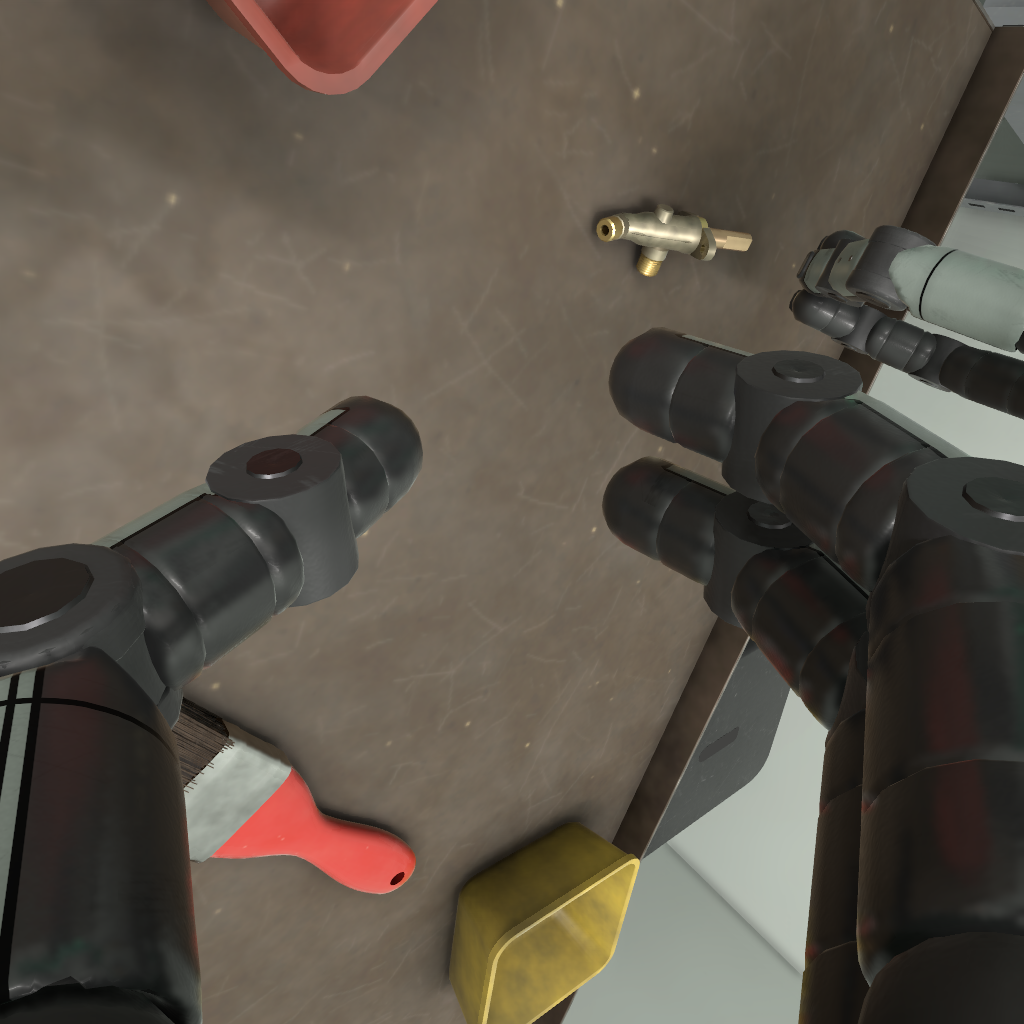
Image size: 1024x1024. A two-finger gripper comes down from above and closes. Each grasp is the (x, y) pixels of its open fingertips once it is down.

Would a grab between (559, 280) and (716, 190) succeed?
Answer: No

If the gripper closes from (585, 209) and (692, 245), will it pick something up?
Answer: Yes

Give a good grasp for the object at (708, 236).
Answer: [[646, 176], [678, 265]]

